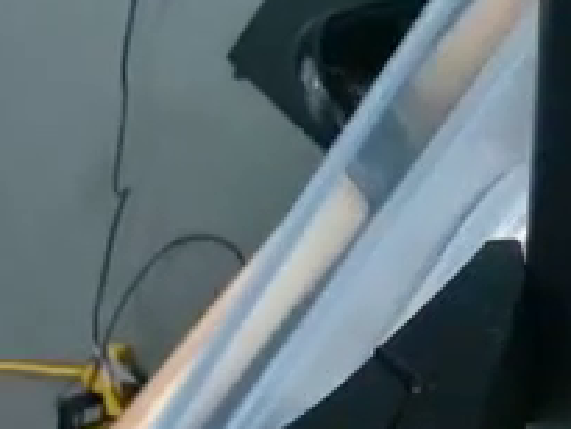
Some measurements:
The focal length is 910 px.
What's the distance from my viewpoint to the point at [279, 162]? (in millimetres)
~1274 millimetres

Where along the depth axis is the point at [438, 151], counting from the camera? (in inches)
~10.3 inches

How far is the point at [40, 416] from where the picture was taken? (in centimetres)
~162.8 centimetres

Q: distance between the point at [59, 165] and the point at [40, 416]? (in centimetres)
~42.8 centimetres

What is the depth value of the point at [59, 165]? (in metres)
~1.474 metres

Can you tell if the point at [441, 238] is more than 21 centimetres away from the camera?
yes

